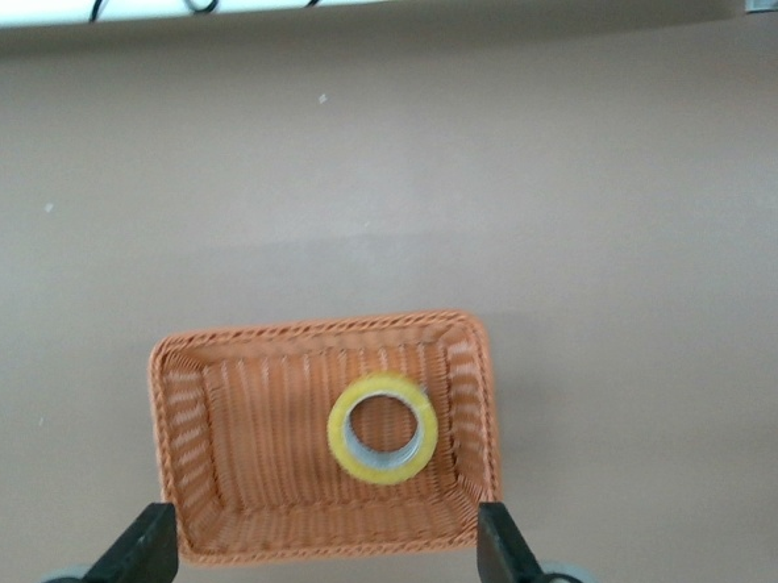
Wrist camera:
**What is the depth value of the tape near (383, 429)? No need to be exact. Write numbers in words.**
fifty-seven centimetres

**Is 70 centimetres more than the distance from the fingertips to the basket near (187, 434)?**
yes

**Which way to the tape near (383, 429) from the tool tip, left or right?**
right

